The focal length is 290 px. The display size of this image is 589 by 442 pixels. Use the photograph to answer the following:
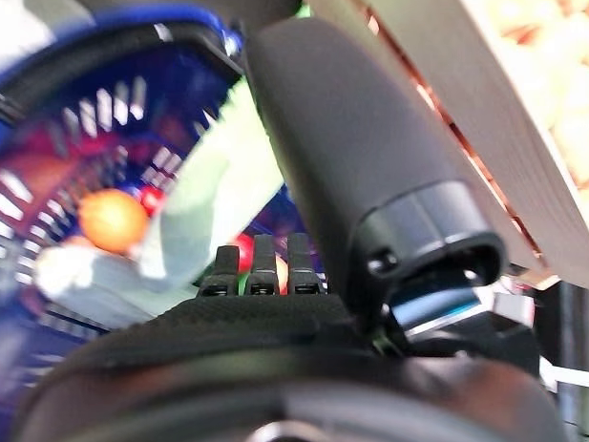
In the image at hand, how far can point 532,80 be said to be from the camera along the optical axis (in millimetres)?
207

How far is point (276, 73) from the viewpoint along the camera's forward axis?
76 mm

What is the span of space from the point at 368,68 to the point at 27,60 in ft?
0.643

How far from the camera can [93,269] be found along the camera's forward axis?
30.5cm

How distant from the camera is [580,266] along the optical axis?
307mm

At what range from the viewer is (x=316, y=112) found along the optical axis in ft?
0.216

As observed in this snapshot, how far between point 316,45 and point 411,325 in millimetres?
70

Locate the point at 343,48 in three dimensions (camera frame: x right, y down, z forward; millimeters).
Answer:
(13, -44, 74)

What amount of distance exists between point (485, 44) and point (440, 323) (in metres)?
0.204

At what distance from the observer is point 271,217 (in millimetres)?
429

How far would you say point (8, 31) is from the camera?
39.3 centimetres

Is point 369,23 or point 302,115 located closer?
point 302,115

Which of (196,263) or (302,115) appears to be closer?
(302,115)

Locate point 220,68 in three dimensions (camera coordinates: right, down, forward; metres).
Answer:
(-0.064, -0.132, 0.246)

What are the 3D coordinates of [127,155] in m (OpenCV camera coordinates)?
(-0.200, -0.079, 0.345)

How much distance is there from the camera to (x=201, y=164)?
23.9cm

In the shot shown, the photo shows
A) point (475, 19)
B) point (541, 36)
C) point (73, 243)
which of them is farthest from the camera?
point (73, 243)

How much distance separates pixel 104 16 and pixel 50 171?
13.1 cm

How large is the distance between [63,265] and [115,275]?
0.049 m

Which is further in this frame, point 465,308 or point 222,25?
point 222,25

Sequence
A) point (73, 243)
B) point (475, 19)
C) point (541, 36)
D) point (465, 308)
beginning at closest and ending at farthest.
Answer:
point (465, 308) → point (475, 19) → point (541, 36) → point (73, 243)

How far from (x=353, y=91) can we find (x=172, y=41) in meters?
0.214

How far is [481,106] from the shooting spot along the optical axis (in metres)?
0.221
